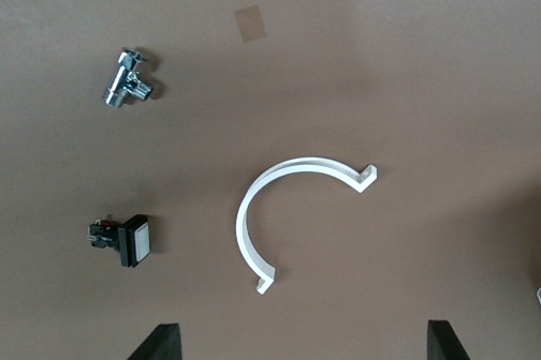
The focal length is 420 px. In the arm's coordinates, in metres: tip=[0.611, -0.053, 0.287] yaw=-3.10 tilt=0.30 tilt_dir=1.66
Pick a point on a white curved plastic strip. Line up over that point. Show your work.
White curved plastic strip: pixel (359, 181)
Where the gripper would land: (316, 126)
Gap right in the picture ≈ 0.043 m
Gap up in the picture ≈ -0.057 m
Picture right, in the arm's axes = (cos(yaw), sin(yaw)) = (cos(-3.10), sin(-3.10)) = (-0.999, -0.042)
Picture up, in the arm's axes = (-sin(yaw), cos(yaw)) = (0.042, -0.999)
Move = gap right × picture right + gap up × picture up = 0.043 × (-0.999, -0.042) + (-0.057) × (0.042, -0.999) = (-0.045, 0.055) m
New position = tip + move = (0.611, -0.053) + (-0.045, 0.055) = (0.566, 0.002) m
Distance to move = √((-0.045)² + 0.055²) = 0.071 m
Lined up before the move (within 0.02 m)? 0.071 ≥ 0.02, so no
